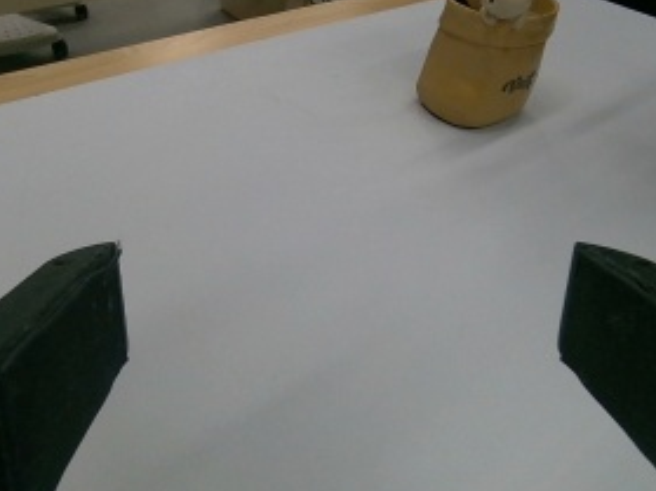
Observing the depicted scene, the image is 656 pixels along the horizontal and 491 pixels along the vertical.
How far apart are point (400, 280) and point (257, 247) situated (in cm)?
7.7

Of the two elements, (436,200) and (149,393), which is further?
(436,200)

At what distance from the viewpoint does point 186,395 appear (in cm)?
20.7

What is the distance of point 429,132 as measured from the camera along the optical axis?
366mm

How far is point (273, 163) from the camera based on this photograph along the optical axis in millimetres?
327

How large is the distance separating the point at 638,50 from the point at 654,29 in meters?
0.069

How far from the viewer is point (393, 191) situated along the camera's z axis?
1.032 feet

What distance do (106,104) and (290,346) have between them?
0.818ft

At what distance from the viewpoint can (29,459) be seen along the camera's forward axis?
63 millimetres

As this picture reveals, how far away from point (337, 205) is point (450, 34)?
147 millimetres

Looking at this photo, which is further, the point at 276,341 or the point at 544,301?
the point at 544,301

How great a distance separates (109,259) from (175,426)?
0.133m

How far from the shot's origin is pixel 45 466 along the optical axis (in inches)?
2.62

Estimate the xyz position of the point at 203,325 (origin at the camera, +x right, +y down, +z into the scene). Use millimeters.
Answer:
(-58, 37, 232)

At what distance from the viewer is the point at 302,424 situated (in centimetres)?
20.3

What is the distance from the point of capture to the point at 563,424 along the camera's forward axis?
0.213 meters

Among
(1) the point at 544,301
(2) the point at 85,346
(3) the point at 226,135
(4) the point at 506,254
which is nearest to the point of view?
(2) the point at 85,346

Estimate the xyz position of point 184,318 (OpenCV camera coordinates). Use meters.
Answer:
(-0.067, 0.034, 0.234)

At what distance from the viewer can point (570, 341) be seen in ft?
0.323

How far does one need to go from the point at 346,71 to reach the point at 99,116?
200 millimetres

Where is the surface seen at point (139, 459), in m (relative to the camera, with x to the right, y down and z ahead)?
(-0.071, 0.080, 0.187)

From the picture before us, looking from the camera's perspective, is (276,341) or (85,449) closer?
(85,449)

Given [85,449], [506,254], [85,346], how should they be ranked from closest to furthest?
1. [85,346]
2. [85,449]
3. [506,254]
